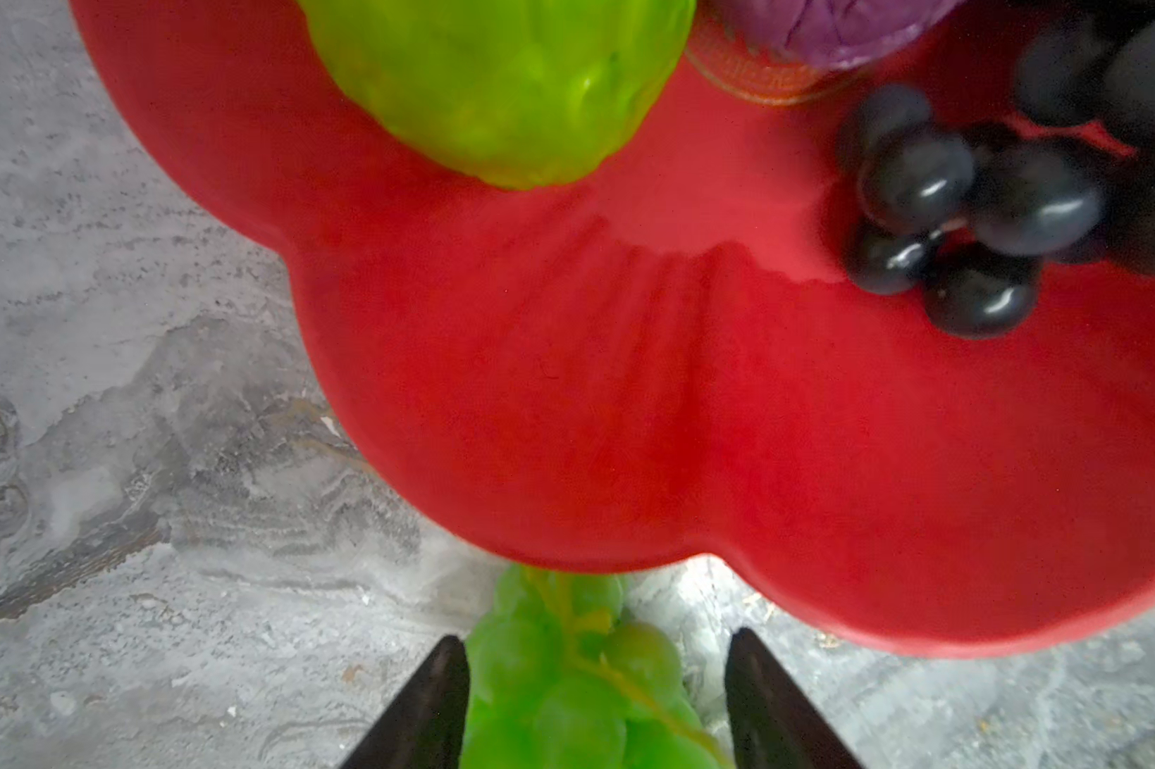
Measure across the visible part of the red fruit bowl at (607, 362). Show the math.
Physical size ~ 10.6 cm
Edges: (581, 569), (708, 82)
Apparent size = sqrt((708 - 581)**2 + (569 - 82)**2) = 503 px
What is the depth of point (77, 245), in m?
0.141
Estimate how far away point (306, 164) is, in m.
0.089
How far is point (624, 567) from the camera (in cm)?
8.5
